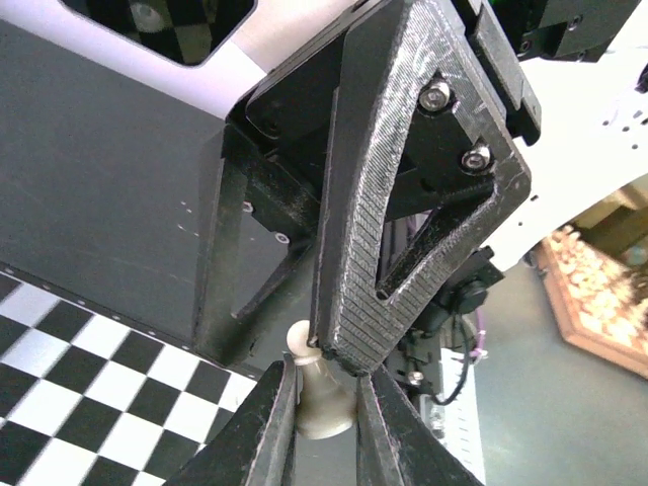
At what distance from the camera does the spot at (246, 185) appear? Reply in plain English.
Seen from the camera, the spot at (246, 185) lies at a depth of 13.6 cm.
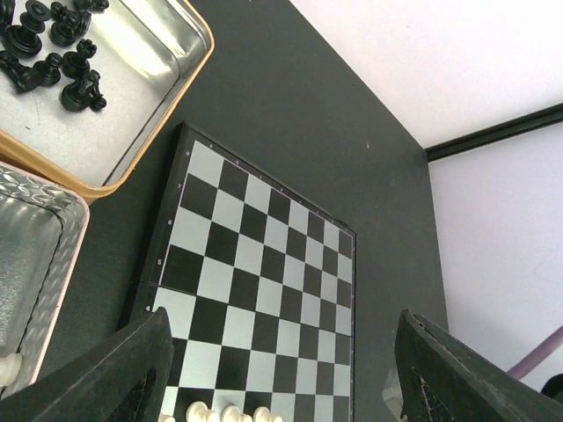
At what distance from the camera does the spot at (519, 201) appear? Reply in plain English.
Seen from the camera, the spot at (519, 201) lies at a depth of 73.9 cm.
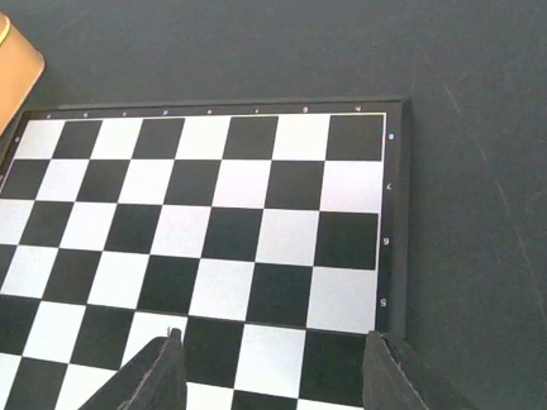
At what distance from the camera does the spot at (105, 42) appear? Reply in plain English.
Seen from the camera, the spot at (105, 42) lies at a depth of 39.9 cm.
